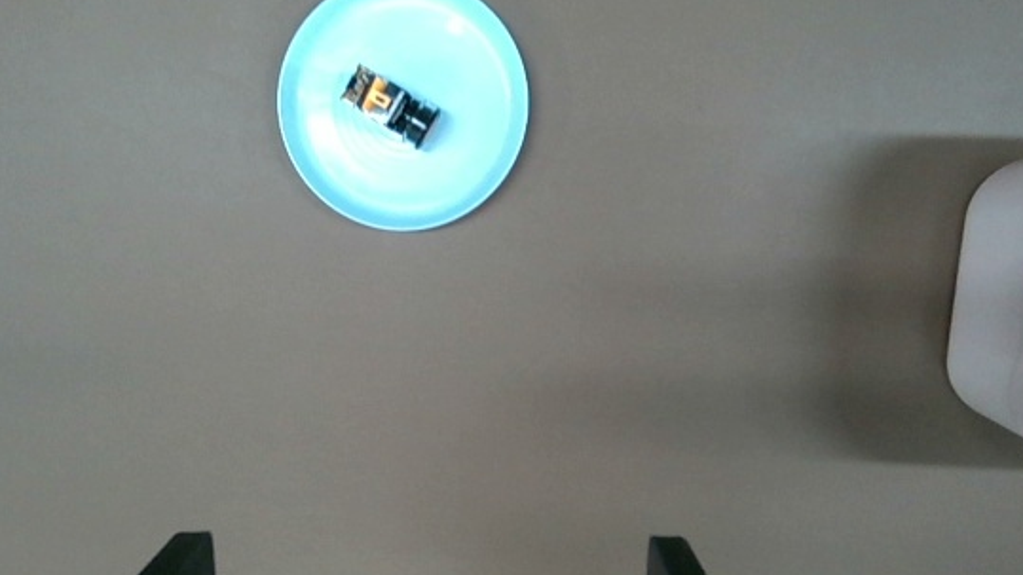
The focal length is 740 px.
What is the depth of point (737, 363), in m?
0.578
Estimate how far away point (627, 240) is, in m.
0.568
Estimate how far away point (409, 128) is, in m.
0.534
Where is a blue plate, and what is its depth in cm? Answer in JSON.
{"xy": [418, 29], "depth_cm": 54.3}
